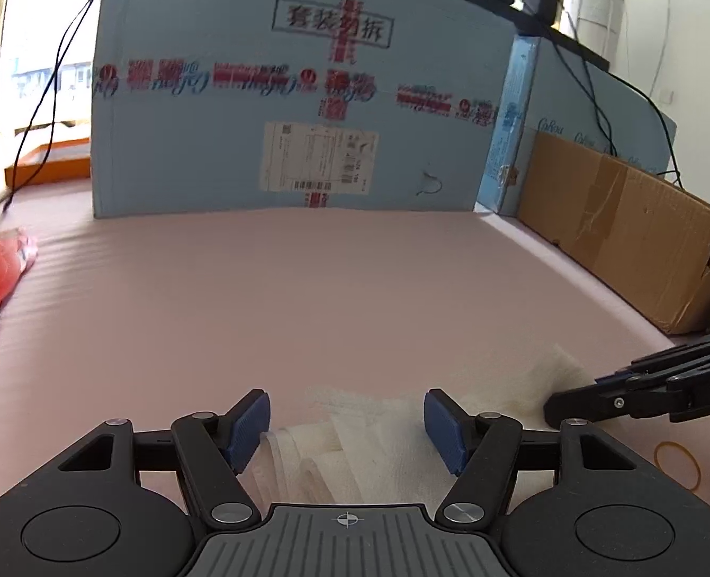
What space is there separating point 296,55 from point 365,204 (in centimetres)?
19.2

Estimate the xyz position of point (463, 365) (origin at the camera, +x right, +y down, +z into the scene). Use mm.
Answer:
(67, 47, 236)

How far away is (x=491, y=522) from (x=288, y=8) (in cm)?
41.5

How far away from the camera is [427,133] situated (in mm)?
444

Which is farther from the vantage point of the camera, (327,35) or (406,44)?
(406,44)

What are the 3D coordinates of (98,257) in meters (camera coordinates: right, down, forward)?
(-0.210, -0.027, 0.274)

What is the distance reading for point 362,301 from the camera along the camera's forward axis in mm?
282

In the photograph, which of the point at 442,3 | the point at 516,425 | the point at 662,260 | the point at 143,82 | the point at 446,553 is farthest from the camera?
the point at 442,3

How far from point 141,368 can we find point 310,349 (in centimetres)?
9.7

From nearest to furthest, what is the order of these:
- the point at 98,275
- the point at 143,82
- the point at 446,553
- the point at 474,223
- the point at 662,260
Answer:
1. the point at 446,553
2. the point at 98,275
3. the point at 143,82
4. the point at 662,260
5. the point at 474,223

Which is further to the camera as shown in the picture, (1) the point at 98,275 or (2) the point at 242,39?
(2) the point at 242,39

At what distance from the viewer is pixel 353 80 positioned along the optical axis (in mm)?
379

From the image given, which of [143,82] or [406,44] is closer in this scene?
[143,82]

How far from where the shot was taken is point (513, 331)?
0.28 metres

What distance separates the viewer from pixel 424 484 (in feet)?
0.42

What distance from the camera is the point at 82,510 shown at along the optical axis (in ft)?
0.16

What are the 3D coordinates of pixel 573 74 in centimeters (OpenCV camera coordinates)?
(32.5, -32.1, 46.2)

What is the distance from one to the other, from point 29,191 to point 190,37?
31.8cm

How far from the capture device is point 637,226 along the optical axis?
13.72 inches

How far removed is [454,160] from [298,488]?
0.45 m

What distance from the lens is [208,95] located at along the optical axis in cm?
32.8

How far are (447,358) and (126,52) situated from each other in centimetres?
37.4

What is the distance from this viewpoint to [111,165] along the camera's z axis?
0.32 meters
